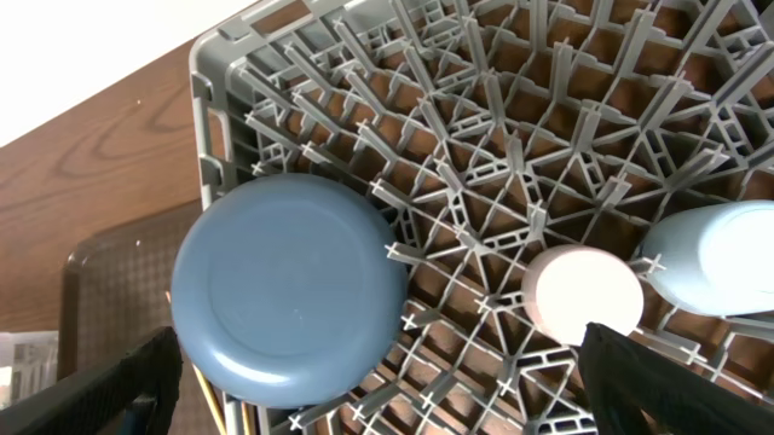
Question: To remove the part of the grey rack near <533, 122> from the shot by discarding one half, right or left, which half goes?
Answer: right

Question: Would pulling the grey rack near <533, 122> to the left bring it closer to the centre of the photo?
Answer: yes

